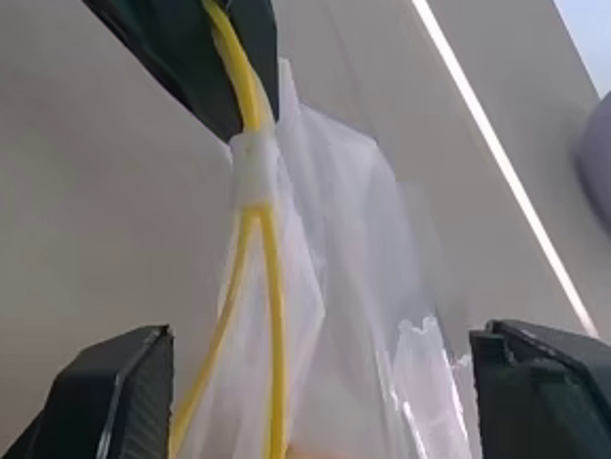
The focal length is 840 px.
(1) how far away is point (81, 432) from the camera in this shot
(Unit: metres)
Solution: 0.071 metres
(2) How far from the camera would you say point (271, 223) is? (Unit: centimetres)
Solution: 14.4 centimetres
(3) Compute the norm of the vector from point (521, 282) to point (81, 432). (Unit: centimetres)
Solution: 36.7 centimetres
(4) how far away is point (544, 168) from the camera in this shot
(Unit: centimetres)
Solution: 52.7 centimetres
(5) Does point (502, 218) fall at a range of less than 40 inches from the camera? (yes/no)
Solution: yes
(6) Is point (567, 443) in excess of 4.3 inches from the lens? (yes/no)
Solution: no
